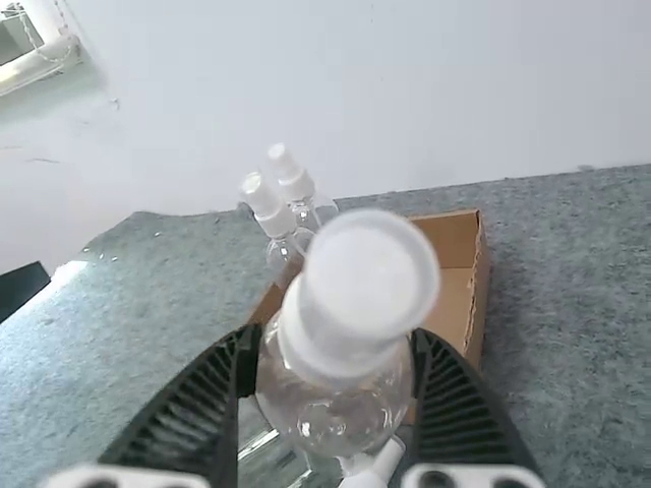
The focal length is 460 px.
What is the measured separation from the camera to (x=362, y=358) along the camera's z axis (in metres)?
0.10

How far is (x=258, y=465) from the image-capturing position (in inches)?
11.38

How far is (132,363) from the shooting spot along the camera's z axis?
43.1cm

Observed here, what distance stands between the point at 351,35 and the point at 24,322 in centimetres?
53.7

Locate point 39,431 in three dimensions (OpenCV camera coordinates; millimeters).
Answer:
(-255, 161, 393)

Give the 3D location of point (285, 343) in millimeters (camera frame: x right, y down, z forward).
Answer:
(-11, 22, 104)

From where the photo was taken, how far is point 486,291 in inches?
13.47

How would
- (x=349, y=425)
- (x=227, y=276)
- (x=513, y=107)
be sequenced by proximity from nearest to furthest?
(x=349, y=425)
(x=513, y=107)
(x=227, y=276)

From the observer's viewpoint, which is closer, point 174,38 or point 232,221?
point 174,38

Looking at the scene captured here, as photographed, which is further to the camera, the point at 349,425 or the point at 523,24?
the point at 523,24

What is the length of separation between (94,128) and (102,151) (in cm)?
3.8

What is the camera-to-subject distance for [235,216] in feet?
2.13

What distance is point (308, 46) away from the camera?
47.6 centimetres

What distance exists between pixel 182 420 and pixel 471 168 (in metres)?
0.45

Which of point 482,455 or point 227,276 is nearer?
point 482,455

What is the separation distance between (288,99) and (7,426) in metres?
0.43

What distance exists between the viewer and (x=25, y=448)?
1.247 ft

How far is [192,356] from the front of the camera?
0.41m

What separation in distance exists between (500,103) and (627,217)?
15.3 centimetres

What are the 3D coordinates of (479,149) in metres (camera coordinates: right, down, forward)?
(0.149, -0.098, 0.473)

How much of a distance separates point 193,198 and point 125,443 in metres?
0.64

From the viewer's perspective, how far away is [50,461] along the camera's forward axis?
14.08 inches

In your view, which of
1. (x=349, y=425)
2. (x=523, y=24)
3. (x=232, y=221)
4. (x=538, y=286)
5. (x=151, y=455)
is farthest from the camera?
(x=232, y=221)
